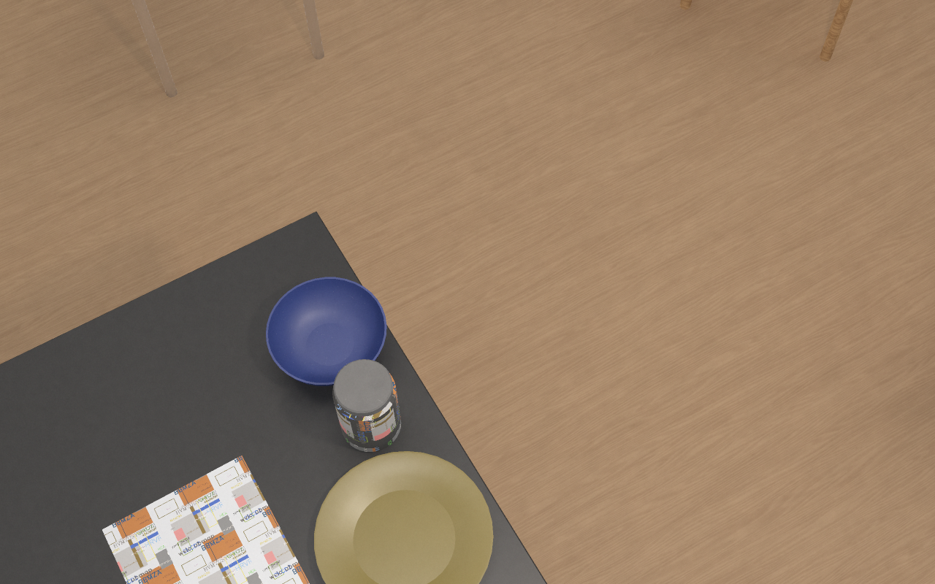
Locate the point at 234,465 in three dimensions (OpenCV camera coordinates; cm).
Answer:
(-32.4, 24.2, 170.5)

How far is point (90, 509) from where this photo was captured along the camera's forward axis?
5.504 ft

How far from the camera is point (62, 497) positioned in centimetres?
168.7

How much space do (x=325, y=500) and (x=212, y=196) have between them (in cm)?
141.5

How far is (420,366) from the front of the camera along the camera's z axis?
2.692m

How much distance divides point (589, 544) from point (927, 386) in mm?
826

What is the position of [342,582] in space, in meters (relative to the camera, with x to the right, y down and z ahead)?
(-0.165, 0.382, 1.611)

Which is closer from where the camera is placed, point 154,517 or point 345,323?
point 154,517

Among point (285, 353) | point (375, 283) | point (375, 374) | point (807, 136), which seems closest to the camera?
point (375, 374)

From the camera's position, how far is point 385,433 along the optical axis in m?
1.666

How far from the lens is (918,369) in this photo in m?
2.673

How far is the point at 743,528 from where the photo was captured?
2.507 m

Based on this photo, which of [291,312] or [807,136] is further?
[807,136]

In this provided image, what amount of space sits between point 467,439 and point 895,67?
1.463m

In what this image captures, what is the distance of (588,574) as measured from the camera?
2.466 metres

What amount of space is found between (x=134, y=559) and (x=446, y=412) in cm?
107.9

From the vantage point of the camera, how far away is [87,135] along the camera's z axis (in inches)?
118.26
